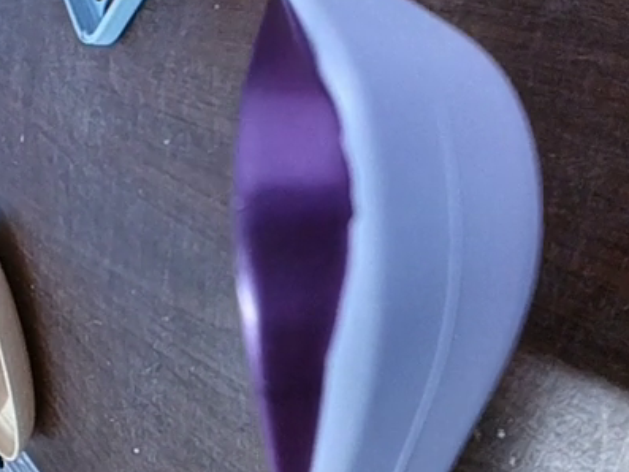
Q1. How far is the point at x=580, y=247 from where the picture was taken?
A1. approx. 10.6 centimetres

Q2. Between the point at x=205, y=179 and the point at x=316, y=21, what's the distance?
A2. approx. 12.8 centimetres

Q3. Camera distance of the point at x=316, y=21?
A3. approx. 6.0 centimetres

Q4. Estimate how far the point at x=7, y=27 lies from the point at x=214, y=373 in the physical scene.
A4. approx. 27.7 centimetres

Q5. depth of the point at x=7, y=27
A5. approx. 30.2 centimetres

